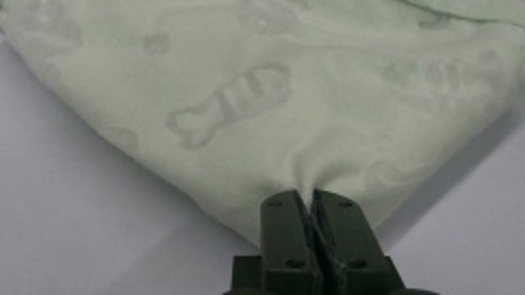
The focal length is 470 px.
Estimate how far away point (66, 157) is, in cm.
13.6
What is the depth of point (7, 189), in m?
0.130
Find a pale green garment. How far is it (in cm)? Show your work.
Position in the image: (278, 68)
Endpoints: (55, 92), (521, 92)
Apparent size = 521 − 55 = 466 px
True size ≈ 12.2 cm
Distance from the camera = focal length × true size ÷ apparent size = 470 × 12.2 ÷ 466 = 12.3 cm
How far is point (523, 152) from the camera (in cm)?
14.6
